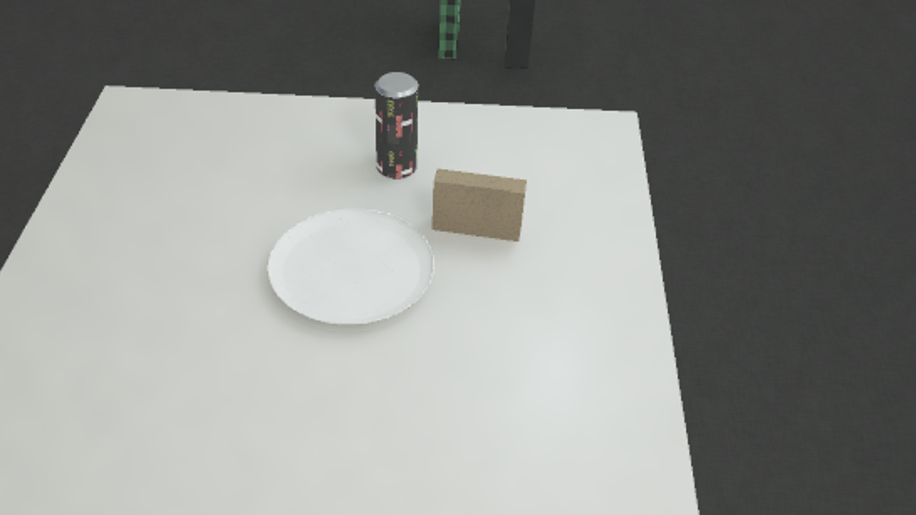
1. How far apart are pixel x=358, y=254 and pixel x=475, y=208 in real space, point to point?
Roughly 14.9 cm
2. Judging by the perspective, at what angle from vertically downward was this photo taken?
Roughly 47°
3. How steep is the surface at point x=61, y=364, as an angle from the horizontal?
Roughly 0°
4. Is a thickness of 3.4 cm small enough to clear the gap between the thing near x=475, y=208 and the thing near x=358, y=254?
No
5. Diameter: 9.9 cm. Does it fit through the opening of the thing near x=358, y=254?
Yes
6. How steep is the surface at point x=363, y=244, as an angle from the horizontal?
Roughly 0°
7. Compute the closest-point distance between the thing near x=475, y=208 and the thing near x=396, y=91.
Roughly 8.1 cm
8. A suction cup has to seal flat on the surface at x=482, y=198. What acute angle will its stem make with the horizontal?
Roughly 0°
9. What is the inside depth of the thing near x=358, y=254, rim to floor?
Roughly 1.0 cm
